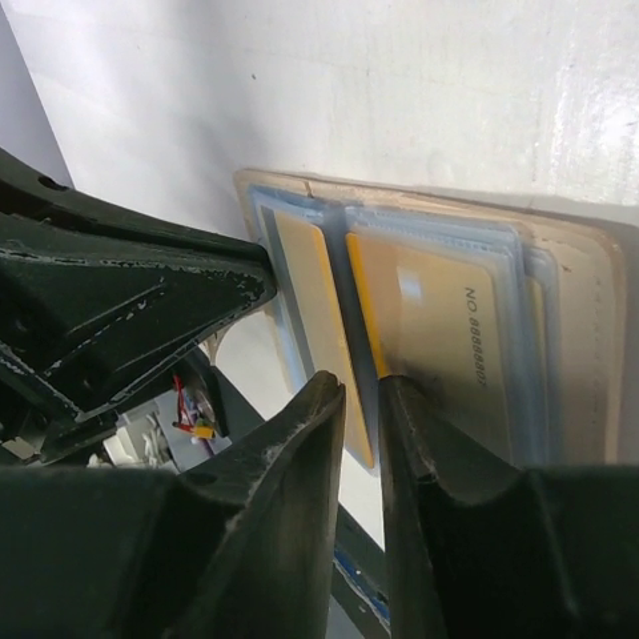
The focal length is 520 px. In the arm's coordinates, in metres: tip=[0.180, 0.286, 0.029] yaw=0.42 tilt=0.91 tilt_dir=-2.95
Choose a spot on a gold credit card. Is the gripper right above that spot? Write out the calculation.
Gold credit card: pixel (306, 293)
Where the gripper would land: (408, 353)
Gap right in the image ≈ -0.039 m
Gap up in the image ≈ 0.004 m
Image right, in the arm's axes = (cos(yaw), sin(yaw)) = (cos(0.42), sin(0.42)) = (0.913, 0.408)
Image up, in the arm's axes = (-sin(yaw), cos(yaw)) = (-0.408, 0.913)
Move = gap right × image right + gap up × image up = -0.039 × (0.913, 0.408) + 0.004 × (-0.408, 0.913) = (-0.037, -0.012) m
Goal = tip + move = (0.180, 0.286) + (-0.037, -0.012) = (0.143, 0.274) m
Distance to move = √((-0.037)² + (-0.012)²) = 0.039 m
Lined up (within 0.02 m)? 0.039 ≥ 0.02, so no
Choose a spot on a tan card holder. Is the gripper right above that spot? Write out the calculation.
Tan card holder: pixel (593, 333)
Where the gripper would land: (408, 353)
Gap right in the image ≈ 0.052 m
Gap up in the image ≈ 0.046 m
Image right, in the arm's axes = (cos(yaw), sin(yaw)) = (cos(0.42), sin(0.42)) = (0.913, 0.408)
Image up, in the arm's axes = (-sin(yaw), cos(yaw)) = (-0.408, 0.913)
Move = gap right × image right + gap up × image up = 0.052 × (0.913, 0.408) + 0.046 × (-0.408, 0.913) = (0.029, 0.063) m
Goal = tip + move = (0.180, 0.286) + (0.029, 0.063) = (0.209, 0.349) m
Distance to move = √(0.029² + 0.063²) = 0.069 m
Lined up (within 0.02 m)? 0.069 ≥ 0.02, so no
